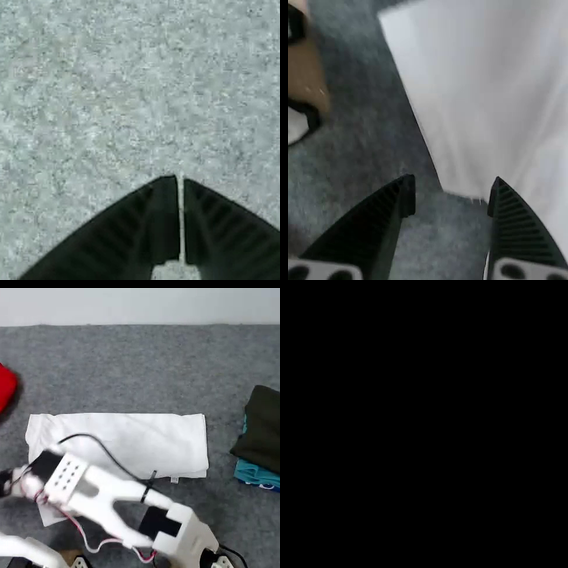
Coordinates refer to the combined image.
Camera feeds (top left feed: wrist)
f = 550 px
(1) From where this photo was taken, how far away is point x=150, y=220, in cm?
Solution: 11.9
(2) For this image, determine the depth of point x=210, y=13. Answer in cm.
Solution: 21.8
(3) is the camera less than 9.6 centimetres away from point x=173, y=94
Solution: no
